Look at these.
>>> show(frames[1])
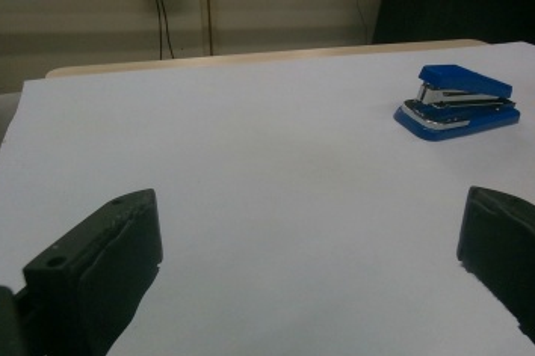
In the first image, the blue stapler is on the right.
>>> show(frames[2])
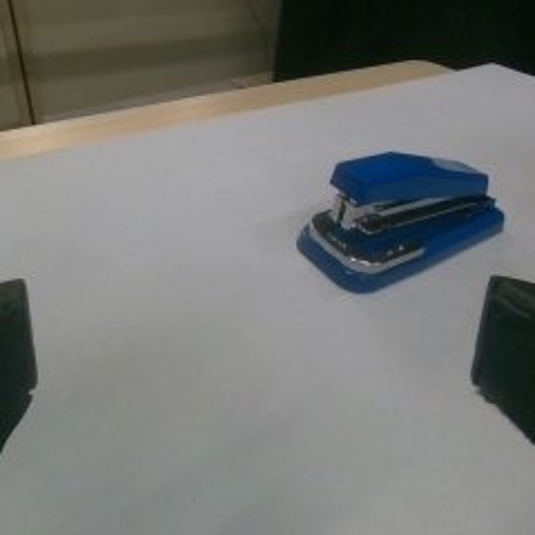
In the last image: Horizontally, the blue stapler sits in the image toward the right.
